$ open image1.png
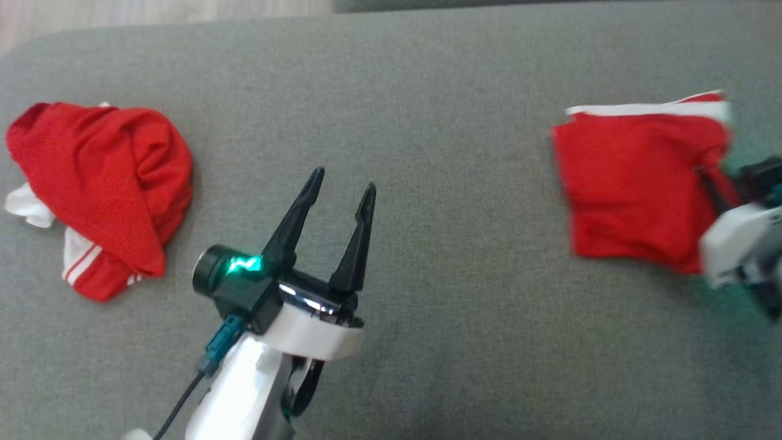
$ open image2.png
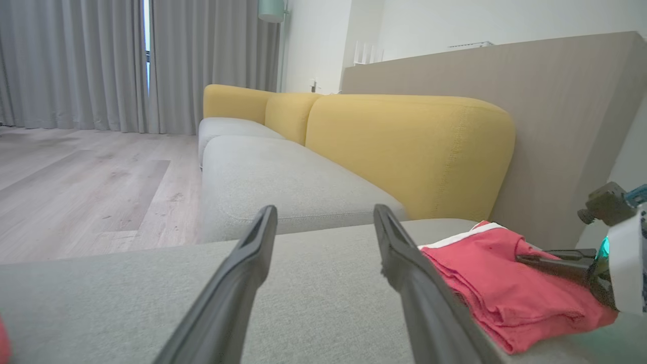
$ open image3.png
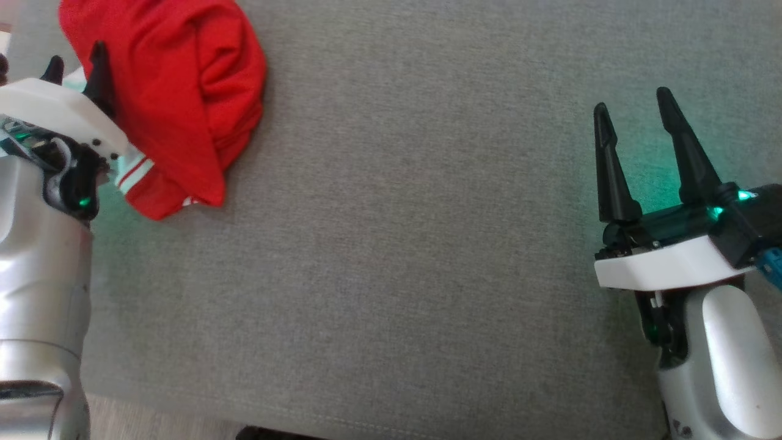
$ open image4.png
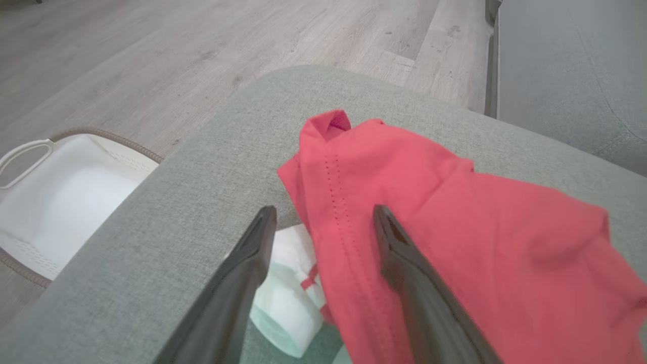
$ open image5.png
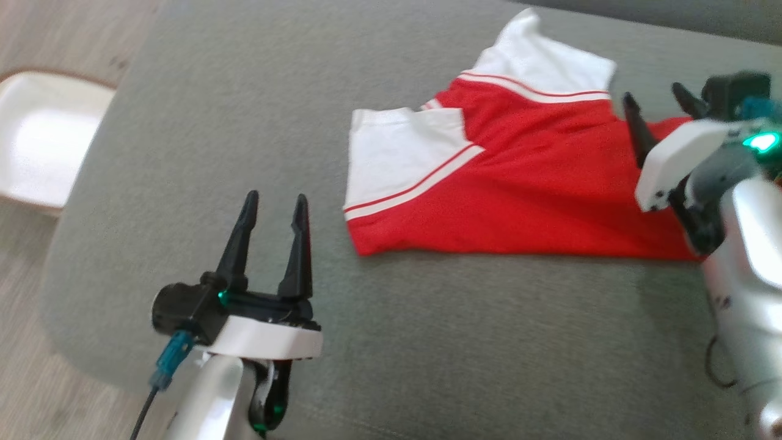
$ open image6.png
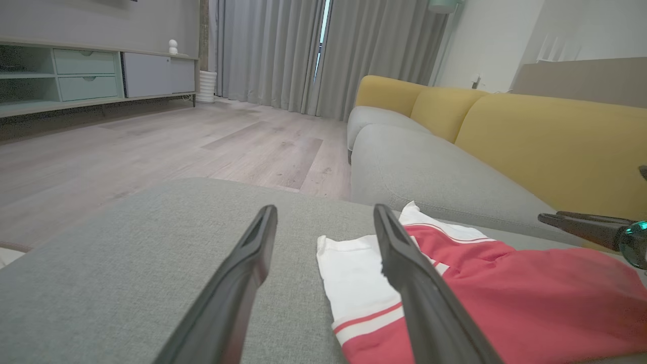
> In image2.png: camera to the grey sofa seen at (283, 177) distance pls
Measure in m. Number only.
0.74
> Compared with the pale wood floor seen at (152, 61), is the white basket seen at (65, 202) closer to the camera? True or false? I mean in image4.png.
true
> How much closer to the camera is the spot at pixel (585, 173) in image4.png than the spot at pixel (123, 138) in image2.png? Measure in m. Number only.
2.29
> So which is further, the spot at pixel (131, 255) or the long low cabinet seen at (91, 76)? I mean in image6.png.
long low cabinet seen at (91, 76)
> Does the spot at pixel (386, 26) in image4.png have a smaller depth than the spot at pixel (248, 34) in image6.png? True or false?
true
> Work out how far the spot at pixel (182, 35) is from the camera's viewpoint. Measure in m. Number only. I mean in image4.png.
0.86
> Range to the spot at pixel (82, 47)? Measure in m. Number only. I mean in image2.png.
2.47
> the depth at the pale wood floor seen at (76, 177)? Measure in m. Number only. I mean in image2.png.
1.40
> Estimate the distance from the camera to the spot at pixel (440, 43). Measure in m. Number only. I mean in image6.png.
3.08
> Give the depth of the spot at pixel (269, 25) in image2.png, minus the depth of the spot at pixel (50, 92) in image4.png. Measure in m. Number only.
2.45
